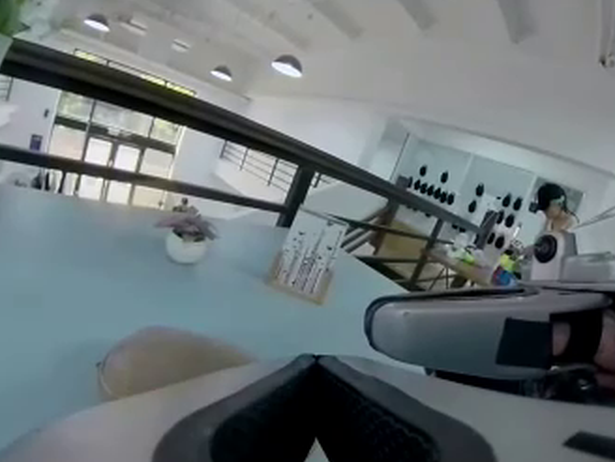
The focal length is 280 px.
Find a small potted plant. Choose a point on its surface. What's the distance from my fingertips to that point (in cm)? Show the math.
Where the fingertips would meet: pixel (333, 345), depth ≈ 11.0 cm
Small potted plant: pixel (190, 235), depth ≈ 38.9 cm
Ahead = object depth − fingertip depth = 38.9 − 11.0 = 27.9 cm
Right of the fingertips ≈ -18.8 cm
Down from the fingertips ≈ -2.4 cm
Total distance = √(ahead² + right² + down²) = √(27.9² + (-18.8)² + (-2.4)²) = 33.7 cm
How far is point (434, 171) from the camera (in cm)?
499.8
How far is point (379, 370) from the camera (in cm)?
9.1
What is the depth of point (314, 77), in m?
5.285
